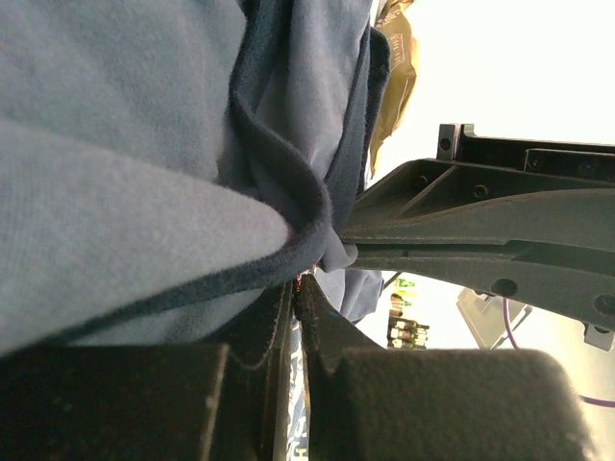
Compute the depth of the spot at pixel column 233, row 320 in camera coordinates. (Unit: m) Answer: about 0.096 m
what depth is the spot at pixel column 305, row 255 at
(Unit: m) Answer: about 0.097 m
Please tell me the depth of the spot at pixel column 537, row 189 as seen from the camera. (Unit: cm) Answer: about 15.1 cm
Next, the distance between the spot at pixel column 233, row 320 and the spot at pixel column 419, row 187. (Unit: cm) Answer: about 13.0 cm
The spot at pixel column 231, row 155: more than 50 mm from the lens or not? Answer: yes
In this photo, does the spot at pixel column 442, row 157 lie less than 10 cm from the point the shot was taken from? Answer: no
